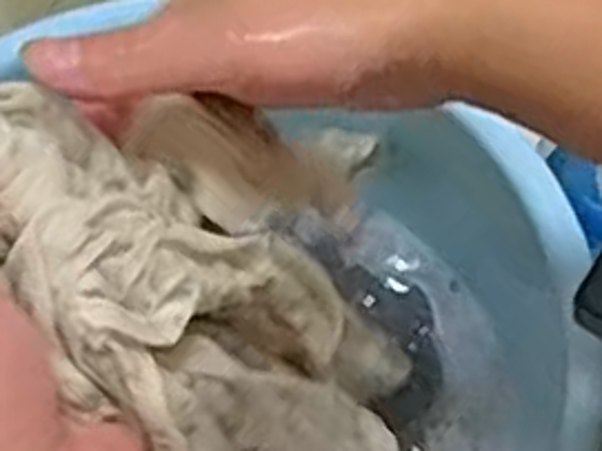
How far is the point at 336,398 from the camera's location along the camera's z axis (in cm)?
46.9

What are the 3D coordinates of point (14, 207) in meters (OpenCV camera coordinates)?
(-0.068, -0.004, 0.317)

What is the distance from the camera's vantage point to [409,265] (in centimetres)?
63.5

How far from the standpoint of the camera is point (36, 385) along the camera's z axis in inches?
12.03

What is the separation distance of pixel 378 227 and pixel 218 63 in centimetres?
30.8

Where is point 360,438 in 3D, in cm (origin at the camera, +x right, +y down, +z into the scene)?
(2.2, 7.9, 48.2)

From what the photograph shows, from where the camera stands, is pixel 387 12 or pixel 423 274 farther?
pixel 423 274

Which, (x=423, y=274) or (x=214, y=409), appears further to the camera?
(x=423, y=274)

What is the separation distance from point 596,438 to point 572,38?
7.39 inches

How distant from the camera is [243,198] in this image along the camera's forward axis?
1.279ft

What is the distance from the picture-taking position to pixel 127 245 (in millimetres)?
327

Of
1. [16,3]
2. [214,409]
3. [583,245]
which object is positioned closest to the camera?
[214,409]

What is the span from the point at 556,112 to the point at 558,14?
1.09 inches

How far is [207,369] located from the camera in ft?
1.164

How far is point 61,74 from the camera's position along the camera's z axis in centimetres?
34.5

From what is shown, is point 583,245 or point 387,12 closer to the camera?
point 387,12

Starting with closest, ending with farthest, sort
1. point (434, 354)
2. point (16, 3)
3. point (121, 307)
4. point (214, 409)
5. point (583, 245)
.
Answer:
point (121, 307) → point (214, 409) → point (583, 245) → point (434, 354) → point (16, 3)

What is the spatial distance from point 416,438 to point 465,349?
48mm

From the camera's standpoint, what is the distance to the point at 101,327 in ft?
1.033

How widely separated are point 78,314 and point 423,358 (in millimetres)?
331

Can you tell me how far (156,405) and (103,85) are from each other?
8.5 cm

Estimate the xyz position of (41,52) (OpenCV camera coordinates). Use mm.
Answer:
(-67, -45, 345)

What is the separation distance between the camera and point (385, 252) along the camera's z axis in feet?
2.095
